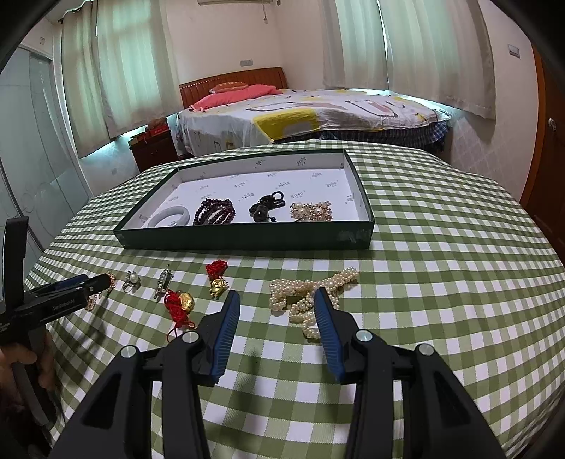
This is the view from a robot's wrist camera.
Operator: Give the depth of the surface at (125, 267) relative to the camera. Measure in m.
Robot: about 0.237 m
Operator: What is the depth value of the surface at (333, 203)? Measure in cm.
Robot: about 27.1 cm
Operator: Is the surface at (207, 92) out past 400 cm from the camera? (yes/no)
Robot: no
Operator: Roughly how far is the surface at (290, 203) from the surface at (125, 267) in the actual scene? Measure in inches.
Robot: about 9.5 in
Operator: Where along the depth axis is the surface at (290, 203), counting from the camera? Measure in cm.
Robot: about 28.4 cm
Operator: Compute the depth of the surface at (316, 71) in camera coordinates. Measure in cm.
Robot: about 184.4 cm
